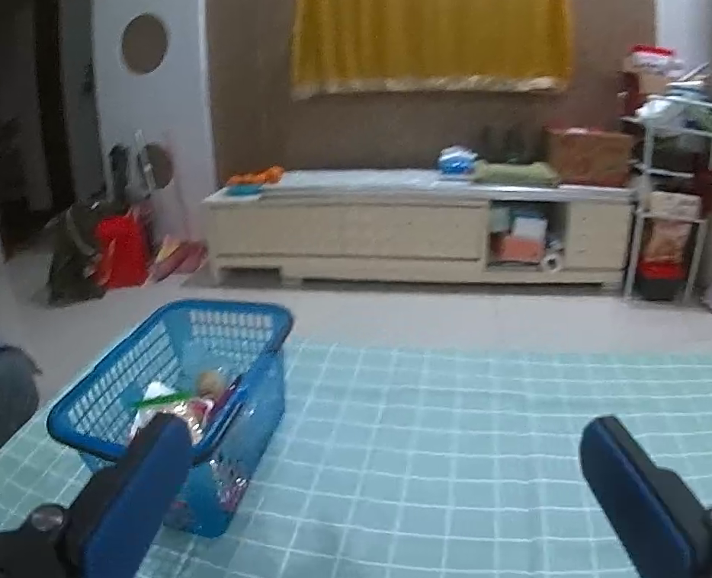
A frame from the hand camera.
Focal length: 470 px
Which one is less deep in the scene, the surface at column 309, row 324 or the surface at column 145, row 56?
The surface at column 309, row 324.

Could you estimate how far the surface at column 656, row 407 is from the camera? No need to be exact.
0.5 metres.

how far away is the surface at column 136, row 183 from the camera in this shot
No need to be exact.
2.1 metres.

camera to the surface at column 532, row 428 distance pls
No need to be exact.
0.5 metres.

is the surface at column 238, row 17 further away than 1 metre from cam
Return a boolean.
True

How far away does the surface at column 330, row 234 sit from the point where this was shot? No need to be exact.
1.8 metres.

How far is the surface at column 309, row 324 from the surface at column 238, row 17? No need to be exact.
1.4 metres.

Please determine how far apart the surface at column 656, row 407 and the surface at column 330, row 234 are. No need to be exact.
1.4 metres.

